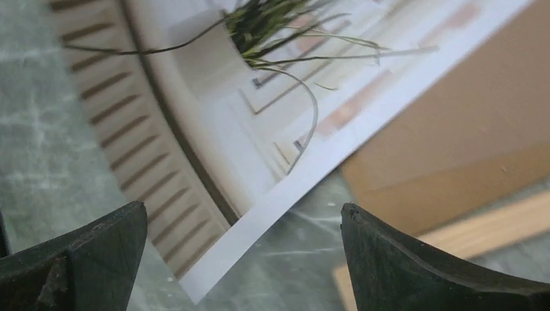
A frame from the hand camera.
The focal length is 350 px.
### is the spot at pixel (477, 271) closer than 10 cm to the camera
yes

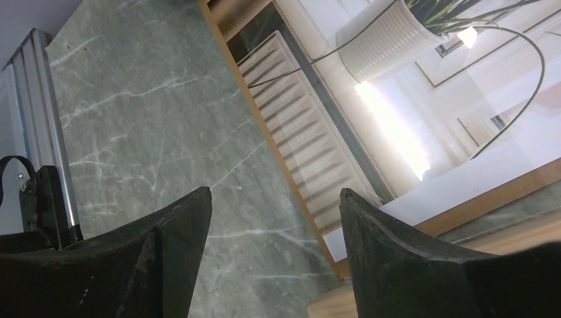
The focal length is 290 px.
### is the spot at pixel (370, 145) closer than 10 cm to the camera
no

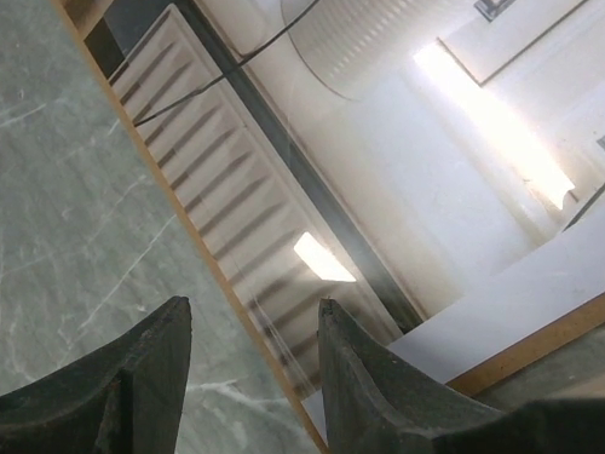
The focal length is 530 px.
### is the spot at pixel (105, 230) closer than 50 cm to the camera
yes

